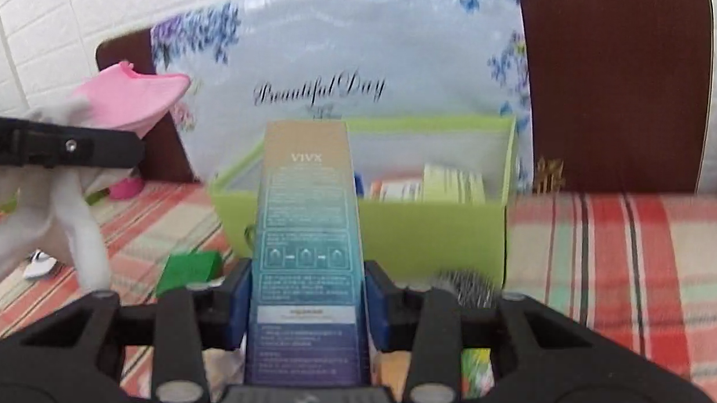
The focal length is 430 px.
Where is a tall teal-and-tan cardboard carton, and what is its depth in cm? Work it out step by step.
Pixel: (307, 229)
Endpoints: (253, 253), (362, 253)
Apparent size = 362 − 253 = 109 px
True size ≈ 3.5 cm
Distance from the camera = focal length × true size ÷ apparent size = 430 × 3.5 ÷ 109 = 13.8 cm
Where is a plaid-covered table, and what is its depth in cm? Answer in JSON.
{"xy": [652, 253], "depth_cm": 28.4}
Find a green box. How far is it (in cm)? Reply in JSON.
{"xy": [420, 235], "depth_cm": 32.4}
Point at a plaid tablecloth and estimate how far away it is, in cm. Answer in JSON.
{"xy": [623, 253], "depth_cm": 30.0}
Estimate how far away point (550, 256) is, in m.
0.335
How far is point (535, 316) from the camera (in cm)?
7.8
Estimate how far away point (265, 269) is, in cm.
13.1
